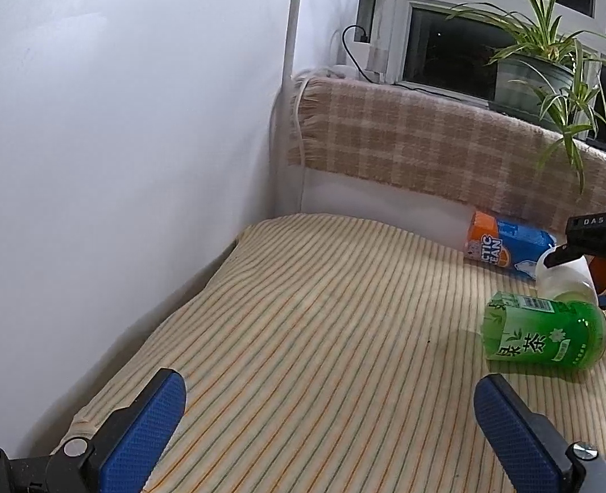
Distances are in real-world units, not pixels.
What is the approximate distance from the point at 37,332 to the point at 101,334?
74 mm

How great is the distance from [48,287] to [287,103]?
15.31 inches

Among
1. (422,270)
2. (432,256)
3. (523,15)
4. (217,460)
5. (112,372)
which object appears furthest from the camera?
(523,15)

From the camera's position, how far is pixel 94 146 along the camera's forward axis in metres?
0.23

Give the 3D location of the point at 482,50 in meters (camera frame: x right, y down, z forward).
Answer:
(0.598, -0.691, 0.952)

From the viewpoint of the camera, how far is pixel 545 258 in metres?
0.31

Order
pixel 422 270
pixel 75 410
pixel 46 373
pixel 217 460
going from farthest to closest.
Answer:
pixel 422 270, pixel 75 410, pixel 46 373, pixel 217 460

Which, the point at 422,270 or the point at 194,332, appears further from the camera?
the point at 422,270

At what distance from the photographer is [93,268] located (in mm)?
254

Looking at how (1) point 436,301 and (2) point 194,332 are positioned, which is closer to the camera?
(2) point 194,332

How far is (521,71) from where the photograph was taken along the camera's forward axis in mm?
431

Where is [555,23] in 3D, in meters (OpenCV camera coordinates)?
(0.436, -0.418, 0.408)

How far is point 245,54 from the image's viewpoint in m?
0.37

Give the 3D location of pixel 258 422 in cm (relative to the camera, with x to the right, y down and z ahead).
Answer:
(-3.0, 11.3, 20.6)

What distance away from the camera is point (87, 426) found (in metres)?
0.18

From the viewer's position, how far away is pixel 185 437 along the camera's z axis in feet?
0.62

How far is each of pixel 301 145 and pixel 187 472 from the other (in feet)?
1.44

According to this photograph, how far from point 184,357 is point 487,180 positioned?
41.4 cm

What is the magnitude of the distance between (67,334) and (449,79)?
1.25 meters

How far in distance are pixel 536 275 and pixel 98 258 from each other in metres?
0.44

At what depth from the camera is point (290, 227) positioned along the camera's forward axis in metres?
0.47

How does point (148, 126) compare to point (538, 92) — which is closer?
point (148, 126)

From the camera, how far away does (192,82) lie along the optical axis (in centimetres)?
30.8
